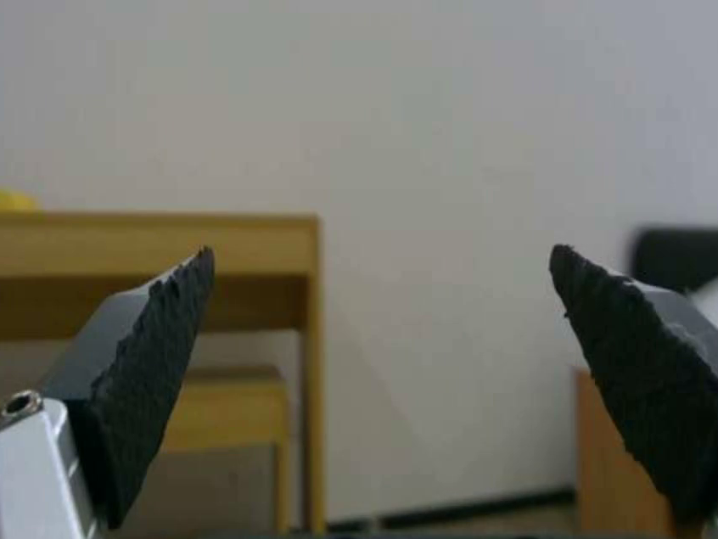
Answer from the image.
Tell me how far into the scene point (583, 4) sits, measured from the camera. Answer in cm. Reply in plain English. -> The distance between the lens and point (583, 4) is 171.6cm.
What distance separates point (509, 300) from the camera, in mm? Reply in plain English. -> Along the camera's viewing axis, point (509, 300) is 1612mm out.
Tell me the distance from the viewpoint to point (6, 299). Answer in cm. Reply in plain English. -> From the viewpoint of this photo, point (6, 299) is 114.0cm away.
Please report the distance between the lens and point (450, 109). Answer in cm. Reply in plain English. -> Point (450, 109) has a depth from the camera of 158.5cm.
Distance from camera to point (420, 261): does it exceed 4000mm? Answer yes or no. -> No
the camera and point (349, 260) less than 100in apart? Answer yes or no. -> Yes
